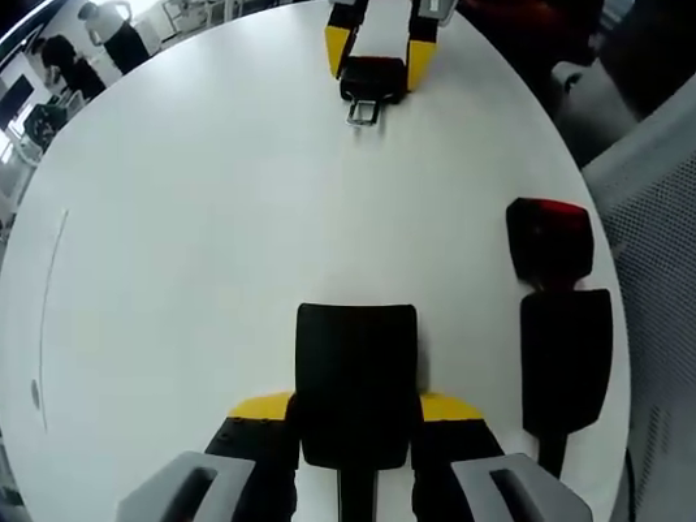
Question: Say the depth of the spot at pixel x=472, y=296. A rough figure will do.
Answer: About 0.14 m

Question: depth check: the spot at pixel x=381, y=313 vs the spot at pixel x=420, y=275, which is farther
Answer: The spot at pixel x=420, y=275

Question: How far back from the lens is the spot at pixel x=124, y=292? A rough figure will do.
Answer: About 0.16 m

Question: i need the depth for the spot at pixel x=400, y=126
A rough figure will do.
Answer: About 0.18 m

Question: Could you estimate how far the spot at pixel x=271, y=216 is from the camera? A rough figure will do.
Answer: About 0.16 m

